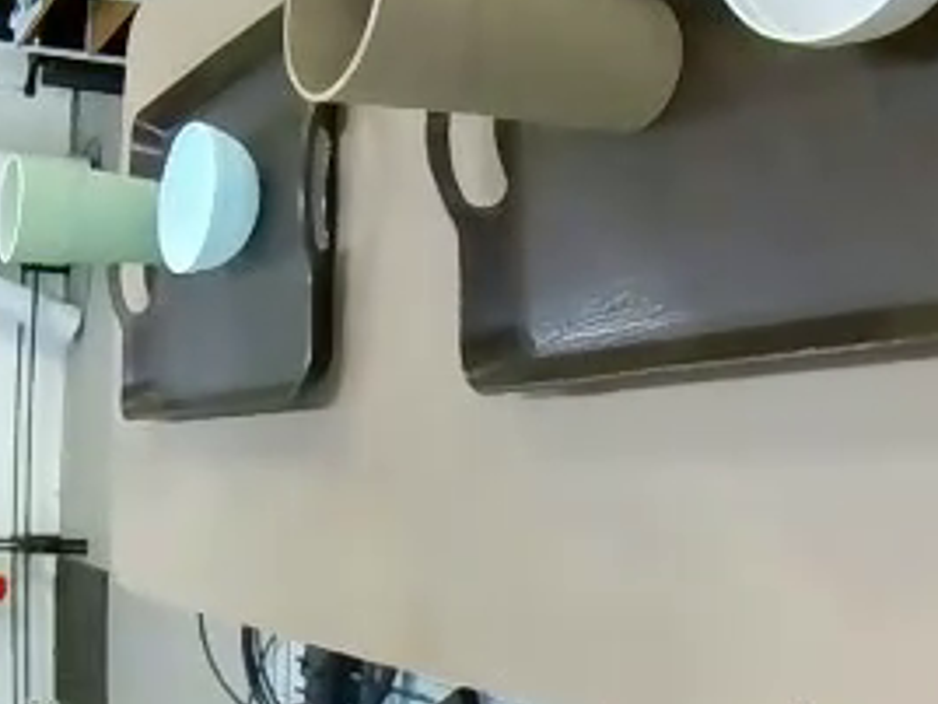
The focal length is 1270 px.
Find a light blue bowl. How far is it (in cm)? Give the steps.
Position in the image: (211, 187)
Endpoints: (210, 124), (210, 271)
Size in pixels = 271 - 124 = 147 px
Physical size: about 10.6 cm
Distance = focal length * physical size / size in pixels = 1270 * 10.6 / 147 = 91.6 cm
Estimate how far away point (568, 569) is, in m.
0.616
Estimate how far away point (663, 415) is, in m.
0.561
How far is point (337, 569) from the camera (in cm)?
82.4
